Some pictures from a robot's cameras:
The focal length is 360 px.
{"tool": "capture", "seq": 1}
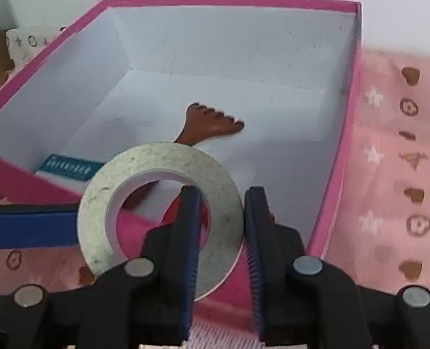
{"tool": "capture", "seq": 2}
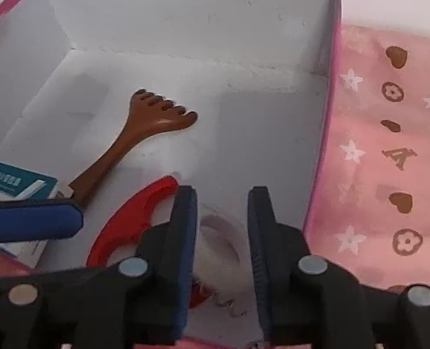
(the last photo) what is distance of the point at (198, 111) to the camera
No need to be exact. 30 cm
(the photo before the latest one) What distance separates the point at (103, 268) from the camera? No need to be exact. 12 cm
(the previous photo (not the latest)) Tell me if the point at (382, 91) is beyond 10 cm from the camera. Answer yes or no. yes
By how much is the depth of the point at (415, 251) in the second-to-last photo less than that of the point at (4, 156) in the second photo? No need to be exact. 7 cm
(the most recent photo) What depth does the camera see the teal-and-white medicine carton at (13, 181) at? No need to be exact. 24 cm
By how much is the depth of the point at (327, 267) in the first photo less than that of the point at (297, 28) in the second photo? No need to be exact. 18 cm
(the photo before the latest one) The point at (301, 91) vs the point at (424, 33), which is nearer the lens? the point at (424, 33)
